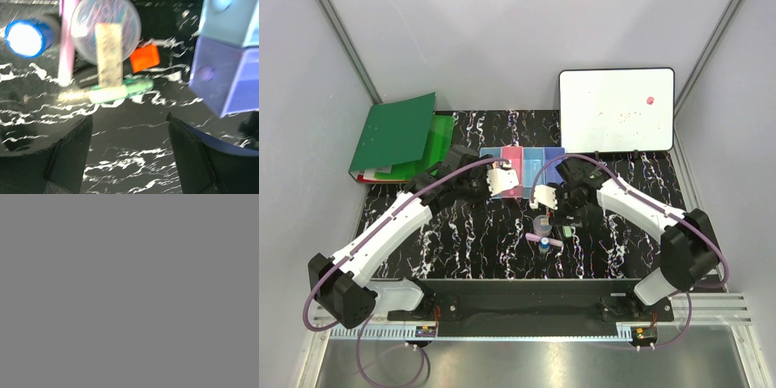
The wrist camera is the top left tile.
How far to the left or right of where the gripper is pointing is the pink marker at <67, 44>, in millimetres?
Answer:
left: 64 mm
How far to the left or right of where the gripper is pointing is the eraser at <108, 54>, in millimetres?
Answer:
left: 17 mm
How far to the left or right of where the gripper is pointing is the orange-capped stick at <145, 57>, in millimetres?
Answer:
right: 19 mm
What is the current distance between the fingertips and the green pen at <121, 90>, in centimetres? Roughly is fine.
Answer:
7 cm
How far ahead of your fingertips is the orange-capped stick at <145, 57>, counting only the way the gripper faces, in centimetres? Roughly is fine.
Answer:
8 cm
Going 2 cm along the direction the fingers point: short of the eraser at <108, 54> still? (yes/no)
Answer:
yes
